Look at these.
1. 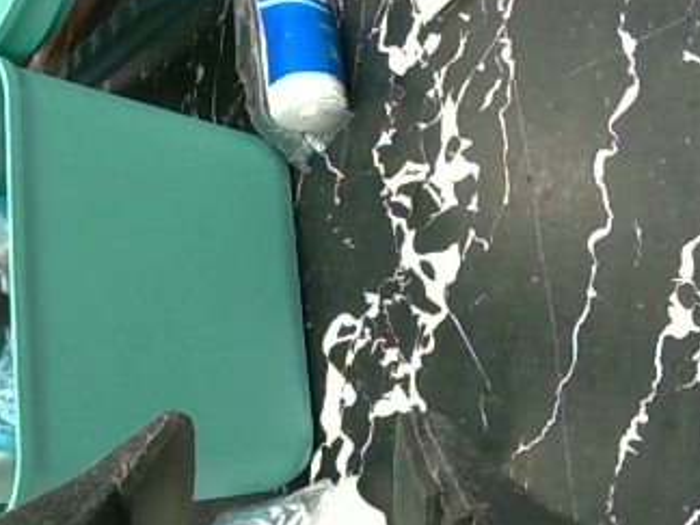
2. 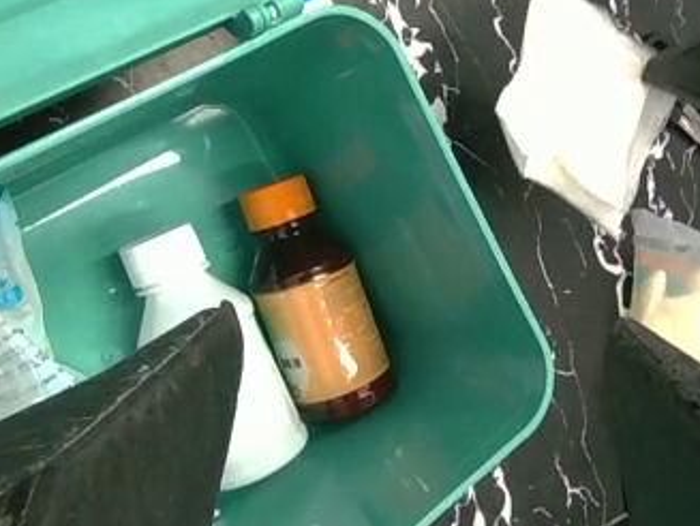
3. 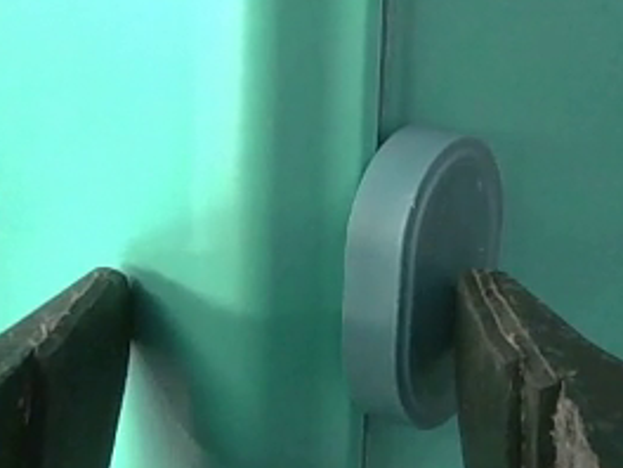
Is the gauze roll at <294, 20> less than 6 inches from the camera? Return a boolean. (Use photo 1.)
false
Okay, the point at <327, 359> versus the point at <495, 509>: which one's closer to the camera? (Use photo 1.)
the point at <495, 509>
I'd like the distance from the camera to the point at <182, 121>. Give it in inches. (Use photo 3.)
5.3 inches
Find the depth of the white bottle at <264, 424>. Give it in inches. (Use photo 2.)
12.7 inches
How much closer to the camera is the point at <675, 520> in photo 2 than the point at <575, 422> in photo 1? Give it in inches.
6.0 inches
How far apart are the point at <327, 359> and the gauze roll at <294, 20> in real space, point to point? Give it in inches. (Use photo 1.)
5.1 inches
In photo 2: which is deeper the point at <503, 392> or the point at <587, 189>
the point at <587, 189>
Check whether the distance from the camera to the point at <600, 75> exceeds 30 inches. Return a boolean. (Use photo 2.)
false
